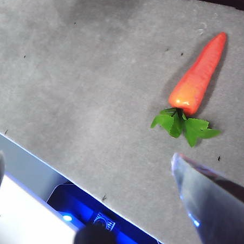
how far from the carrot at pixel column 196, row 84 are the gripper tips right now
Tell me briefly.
roughly 24.8 centimetres
